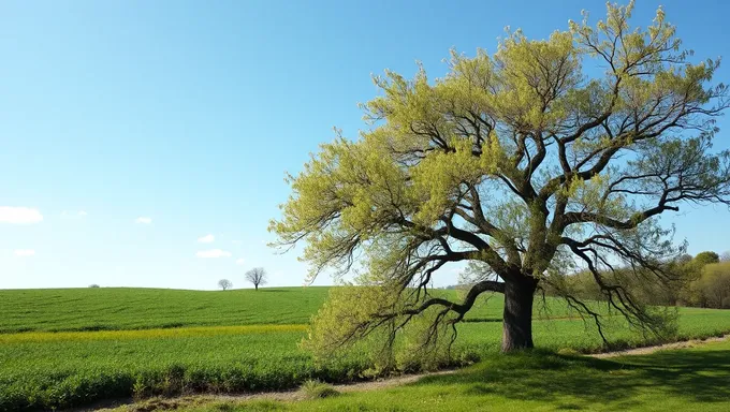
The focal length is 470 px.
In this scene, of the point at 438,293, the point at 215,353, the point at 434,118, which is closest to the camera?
the point at 434,118

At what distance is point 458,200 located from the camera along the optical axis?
50.2 feet

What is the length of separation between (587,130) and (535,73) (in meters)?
3.10

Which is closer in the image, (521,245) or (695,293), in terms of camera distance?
(521,245)

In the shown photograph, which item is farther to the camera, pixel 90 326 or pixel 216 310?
pixel 216 310

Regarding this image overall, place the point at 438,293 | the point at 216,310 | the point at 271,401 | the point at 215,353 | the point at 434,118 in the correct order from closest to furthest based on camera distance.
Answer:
the point at 271,401
the point at 434,118
the point at 215,353
the point at 438,293
the point at 216,310

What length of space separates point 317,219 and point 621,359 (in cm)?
1515

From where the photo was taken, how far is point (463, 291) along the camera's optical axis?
20188mm

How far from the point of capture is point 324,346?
1586 centimetres

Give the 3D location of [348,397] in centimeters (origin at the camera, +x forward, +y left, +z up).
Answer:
(1489, 52, -603)

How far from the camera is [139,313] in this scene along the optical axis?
1666 inches

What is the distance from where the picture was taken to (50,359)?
21812mm

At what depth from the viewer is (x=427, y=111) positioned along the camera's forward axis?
16.9m

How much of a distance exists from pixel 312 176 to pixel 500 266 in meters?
7.35

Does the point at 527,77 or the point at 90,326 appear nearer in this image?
the point at 527,77

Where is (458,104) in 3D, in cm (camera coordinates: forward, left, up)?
(1758, -349, 377)

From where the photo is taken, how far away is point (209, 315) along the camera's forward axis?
4344cm

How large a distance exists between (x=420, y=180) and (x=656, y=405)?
8.54 metres

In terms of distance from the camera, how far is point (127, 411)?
559 inches

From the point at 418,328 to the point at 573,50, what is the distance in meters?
11.8

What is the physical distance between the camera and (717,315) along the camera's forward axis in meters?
54.9

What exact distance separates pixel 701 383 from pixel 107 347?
2706 centimetres

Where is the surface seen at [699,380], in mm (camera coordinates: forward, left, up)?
(15477, -10942, -5708)
